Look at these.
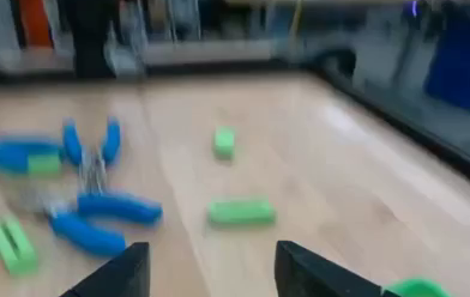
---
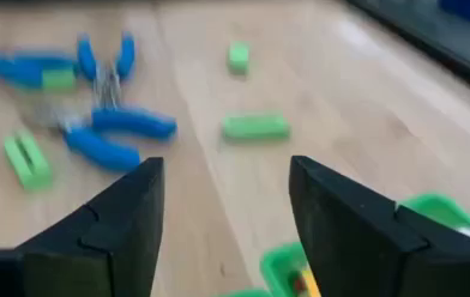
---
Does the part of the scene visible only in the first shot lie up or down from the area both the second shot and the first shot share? up
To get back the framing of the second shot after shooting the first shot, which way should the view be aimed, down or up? down
